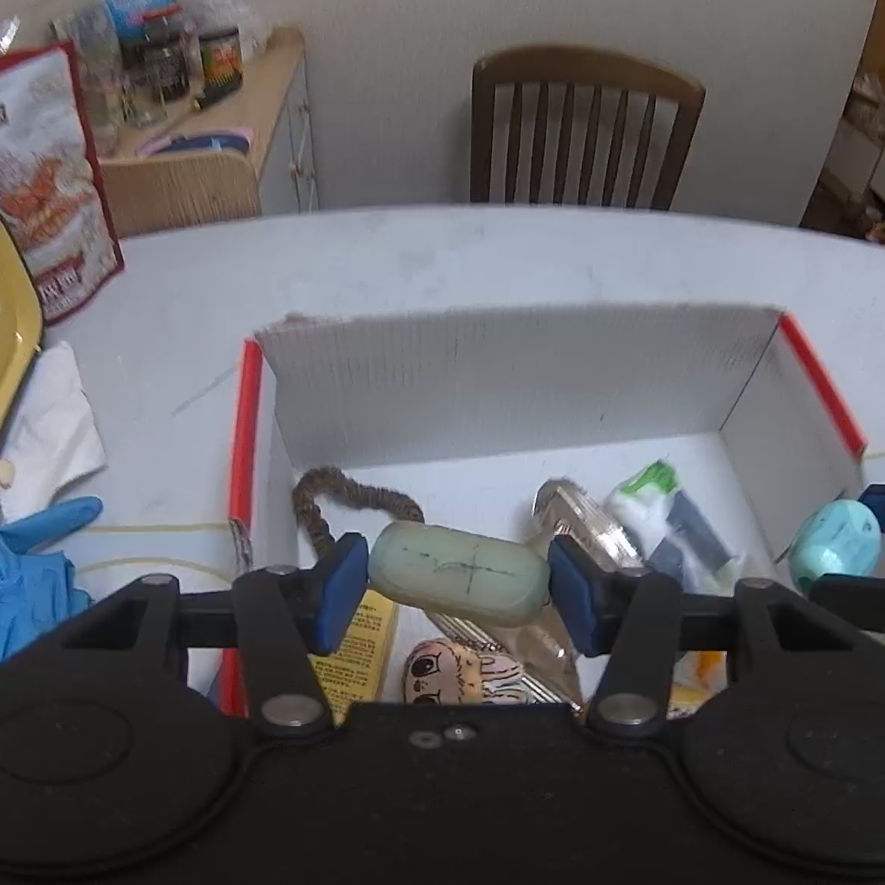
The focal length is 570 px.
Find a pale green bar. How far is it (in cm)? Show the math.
Location: (459, 573)
Endpoints: (451, 616), (469, 532)
Span in the image = sqrt((469 - 451)^2 + (616 - 532)^2) = 86 px
Actual span ≈ 2.4 cm
Depth = focal length * actual span / span in the image = 570 * 2.4 / 86 = 15.9 cm
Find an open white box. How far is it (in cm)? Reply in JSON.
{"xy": [513, 382], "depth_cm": 28.9}
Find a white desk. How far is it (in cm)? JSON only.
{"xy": [551, 260], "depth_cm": 46.2}
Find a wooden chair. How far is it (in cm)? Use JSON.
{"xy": [585, 123], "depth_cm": 99.4}
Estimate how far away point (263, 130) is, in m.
0.564
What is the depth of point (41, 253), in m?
0.344
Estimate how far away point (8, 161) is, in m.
0.283
